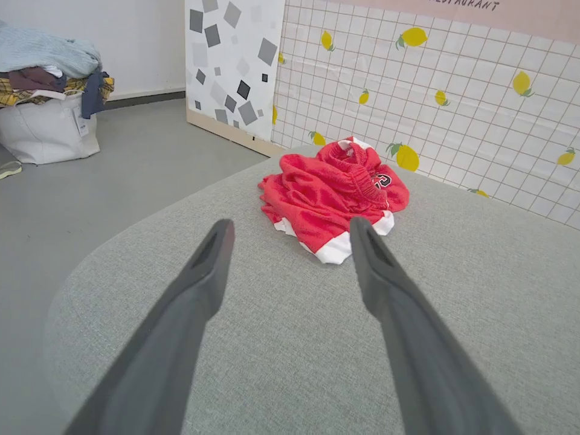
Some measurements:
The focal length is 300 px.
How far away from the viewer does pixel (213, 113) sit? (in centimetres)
approximately 138.9cm
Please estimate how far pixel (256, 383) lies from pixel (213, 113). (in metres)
approximately 1.382m
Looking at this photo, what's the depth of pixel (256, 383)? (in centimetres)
approximately 20.1cm
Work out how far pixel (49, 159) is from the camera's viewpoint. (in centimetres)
approximately 105.0cm
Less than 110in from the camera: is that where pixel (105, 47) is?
yes
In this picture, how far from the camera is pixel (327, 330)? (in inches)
approximately 9.3in
